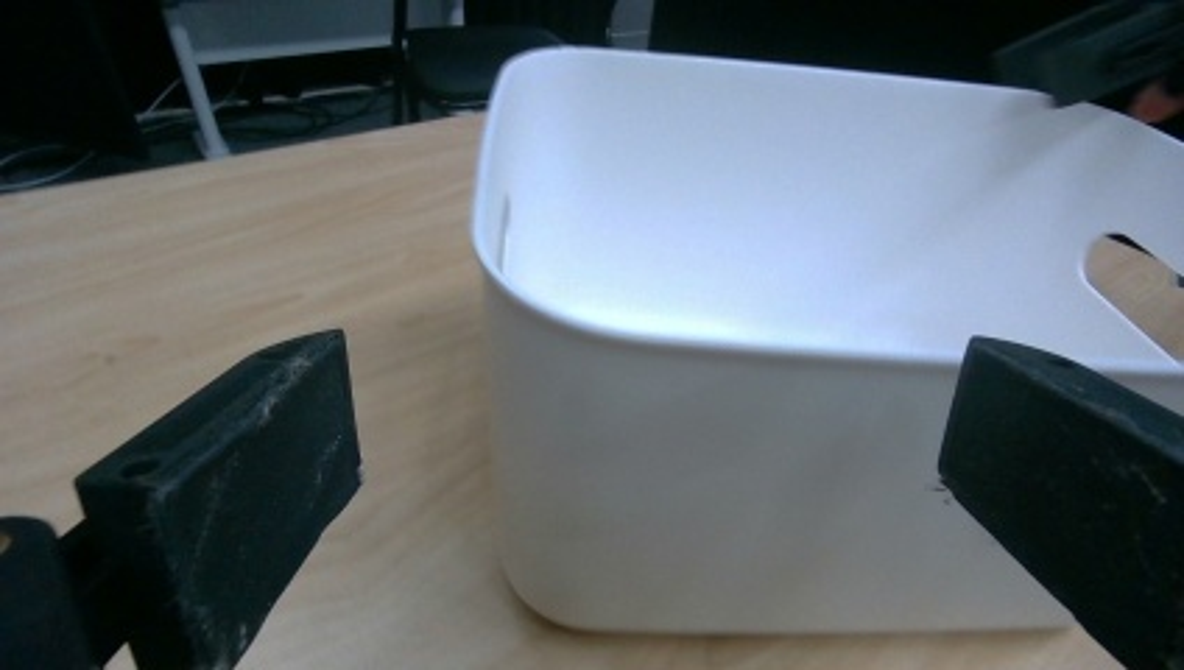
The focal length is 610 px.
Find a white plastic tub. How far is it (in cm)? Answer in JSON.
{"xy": [763, 230], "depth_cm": 30.0}
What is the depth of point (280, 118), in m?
1.923
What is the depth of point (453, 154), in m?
0.498
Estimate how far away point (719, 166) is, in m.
0.280
